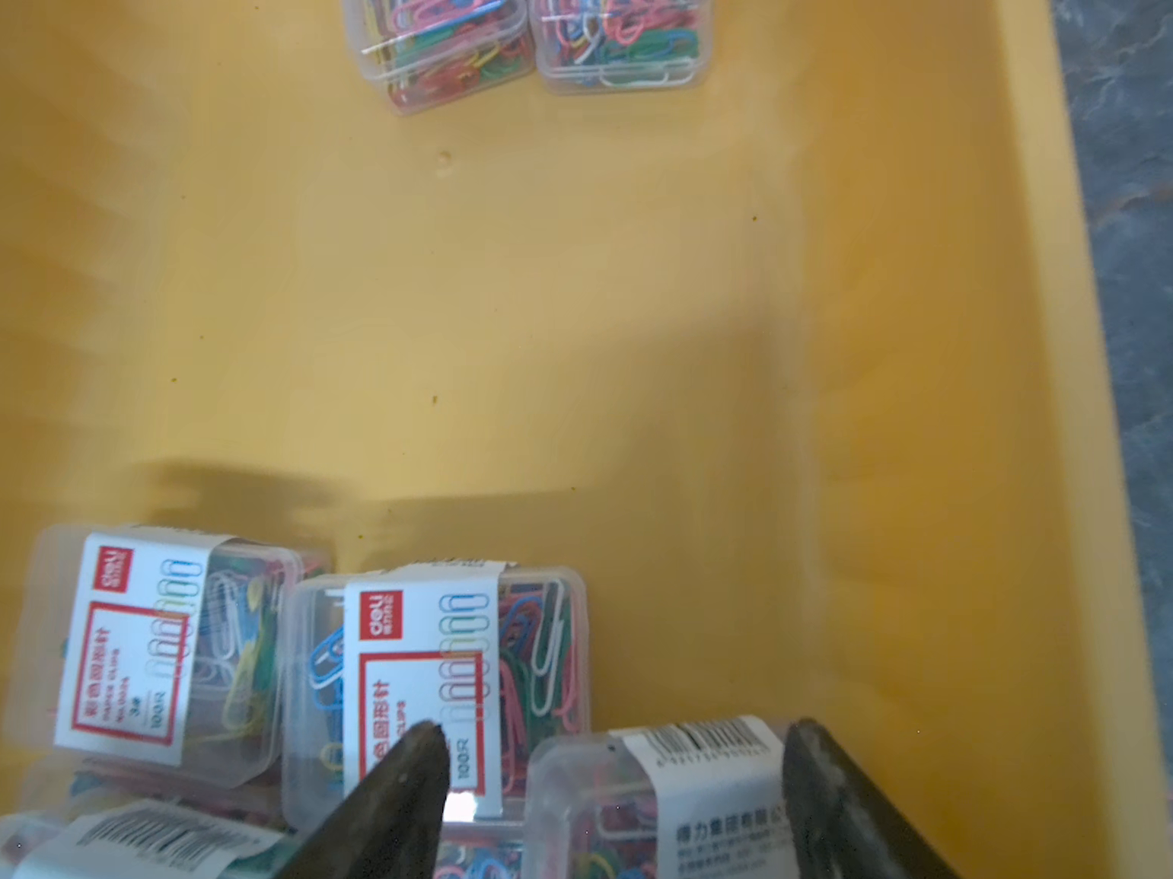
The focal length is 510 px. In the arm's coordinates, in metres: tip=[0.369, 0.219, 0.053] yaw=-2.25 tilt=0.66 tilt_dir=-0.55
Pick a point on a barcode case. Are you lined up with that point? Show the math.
Barcode case: pixel (699, 791)
Where the gripper would land, going straight down: (618, 747)
Error right in the image ~ 0.014 m
Error up in the image ~ -0.005 m
Image right, in the arm's axes = (cos(yaw), sin(yaw)) = (cos(-2.25), sin(-2.25)) = (-0.628, -0.778)
Image up, in the arm's axes = (-sin(yaw), cos(yaw)) = (0.778, -0.628)
Move = error right * image right + error up * image up = 0.014 * (-0.628, -0.778) + (-0.005) * (0.778, -0.628) = (-0.013, -0.008) m
Target = tip + move = (0.369, 0.219) + (-0.013, -0.008) = (0.356, 0.211) m
Distance to move = sqrt((-0.013)**2 + (-0.008)**2) = 0.015 m
Lined up (within 0.02 m)? 0.015 < 0.02, so yes
